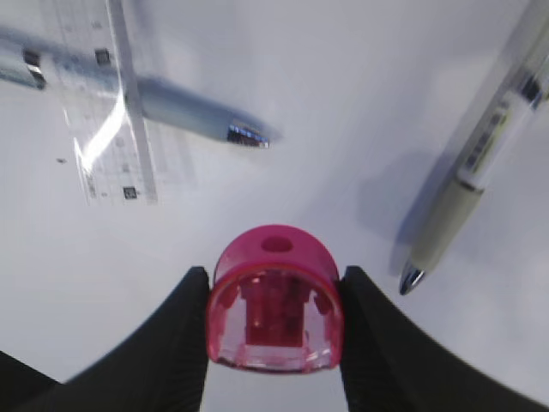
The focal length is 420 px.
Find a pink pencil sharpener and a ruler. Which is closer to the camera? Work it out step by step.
Pink pencil sharpener: at (275, 313), depth ≈ 10.6 cm
Ruler: at (88, 27), depth ≈ 15.4 cm
Comparison: 10.6 < 15.4
Closer to the camera: pink pencil sharpener
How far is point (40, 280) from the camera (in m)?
0.214
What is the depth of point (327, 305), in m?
0.104
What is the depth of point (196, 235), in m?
0.192
